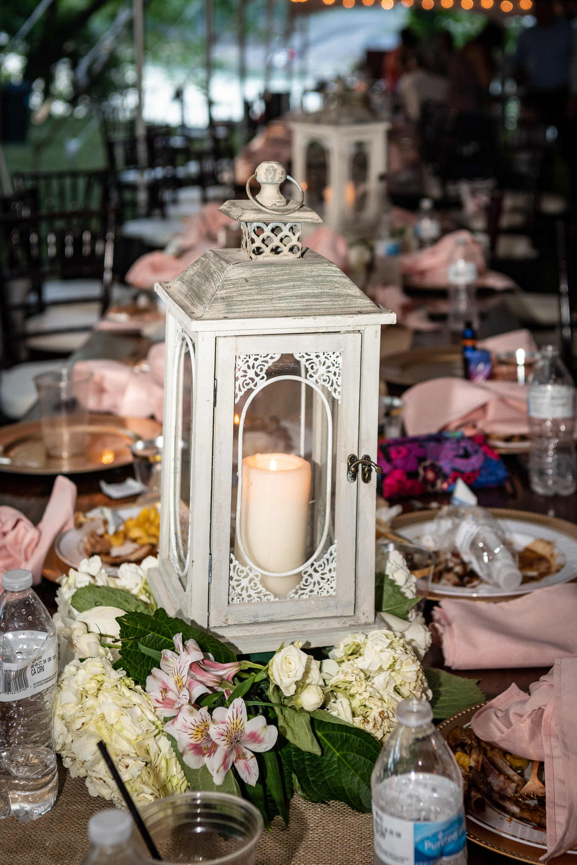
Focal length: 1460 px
Please, the length of the white wooden lantern at <270, 436>? [metres] Just the number. Answer: 0.47
Please, the length of the plastic water bottle at <462, 286>? [metres] Just the number. Answer: 0.20
Please, the length of the white pillar candle at <275, 515>? [metres] Just the number. Answer: 0.14
How much is the width of the plastic water bottle at <462, 286>? [metres] Just the number. Answer: 0.06
what is distance between the pink cloth napkin at <465, 407> and the plastic water bottle at <462, 286>
[metres] Just the number. Answer: 0.86
Is the white plate with food at <111, 535> farther from the camera than the plastic water bottle at <462, 286>, or is it the other way around? Answer: plastic water bottle
